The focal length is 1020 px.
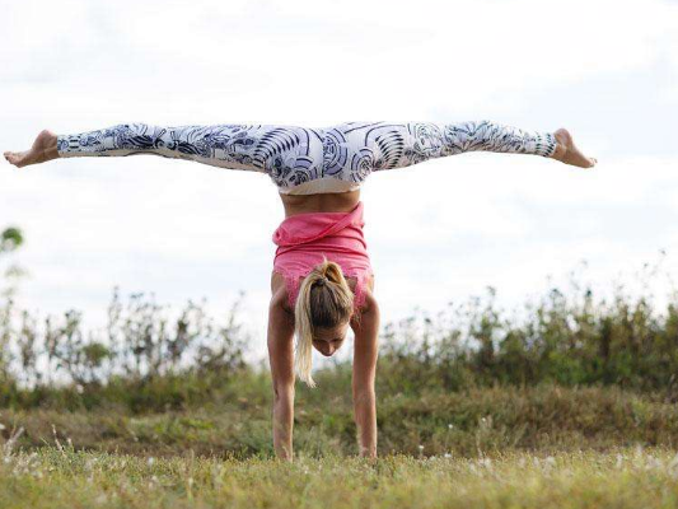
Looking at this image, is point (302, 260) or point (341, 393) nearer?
point (302, 260)

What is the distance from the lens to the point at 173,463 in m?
5.60

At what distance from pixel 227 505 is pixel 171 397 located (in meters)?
7.32

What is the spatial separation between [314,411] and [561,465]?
5379 mm

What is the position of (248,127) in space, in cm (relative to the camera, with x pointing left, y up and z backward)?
(60, 85, -683)

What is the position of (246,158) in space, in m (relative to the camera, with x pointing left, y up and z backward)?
(0.61, 0.64, -6.76)

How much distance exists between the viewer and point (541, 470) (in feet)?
15.5

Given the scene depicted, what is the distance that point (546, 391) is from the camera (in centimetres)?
1036

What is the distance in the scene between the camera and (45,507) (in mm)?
4266

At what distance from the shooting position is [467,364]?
1134 cm

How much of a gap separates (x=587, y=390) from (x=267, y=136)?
5.20 metres

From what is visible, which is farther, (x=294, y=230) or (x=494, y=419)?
(x=494, y=419)

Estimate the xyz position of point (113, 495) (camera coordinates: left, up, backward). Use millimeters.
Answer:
(971, -1039, -4398)

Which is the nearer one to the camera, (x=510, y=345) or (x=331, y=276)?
(x=331, y=276)

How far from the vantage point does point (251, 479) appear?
16.0ft

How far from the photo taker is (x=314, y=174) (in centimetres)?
663

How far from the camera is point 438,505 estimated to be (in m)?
3.99

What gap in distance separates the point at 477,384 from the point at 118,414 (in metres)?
3.88

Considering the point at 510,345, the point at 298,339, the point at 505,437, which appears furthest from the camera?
the point at 510,345

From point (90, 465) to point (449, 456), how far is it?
204 cm

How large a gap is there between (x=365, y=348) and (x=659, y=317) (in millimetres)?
5601

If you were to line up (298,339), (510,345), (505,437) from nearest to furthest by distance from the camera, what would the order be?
(298,339) < (505,437) < (510,345)

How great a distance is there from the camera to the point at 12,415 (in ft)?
35.4
